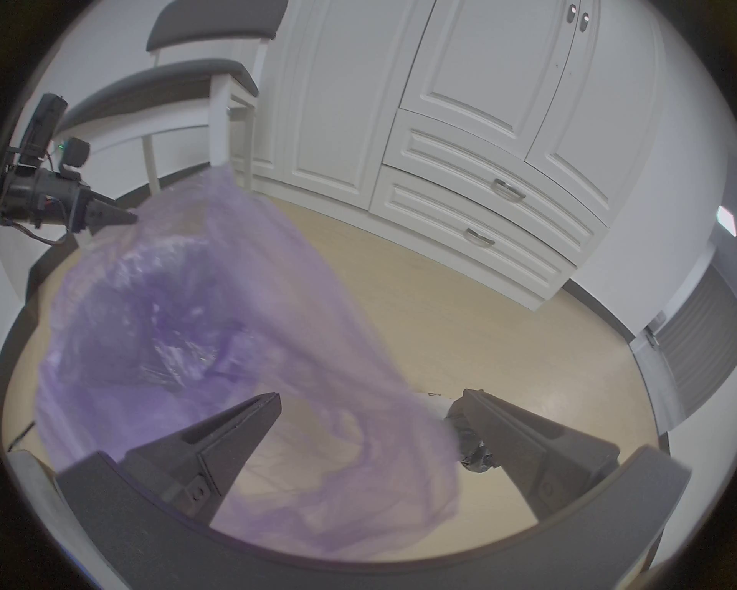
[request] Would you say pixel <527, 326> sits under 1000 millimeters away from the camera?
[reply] Yes
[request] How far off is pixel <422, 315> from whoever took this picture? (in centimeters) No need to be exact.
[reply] 52 centimeters
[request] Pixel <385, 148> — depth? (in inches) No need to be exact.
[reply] 21 inches
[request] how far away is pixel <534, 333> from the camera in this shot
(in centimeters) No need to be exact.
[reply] 61 centimeters
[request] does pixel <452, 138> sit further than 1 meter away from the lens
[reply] No
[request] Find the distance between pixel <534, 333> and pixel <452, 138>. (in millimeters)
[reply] 719 millimeters
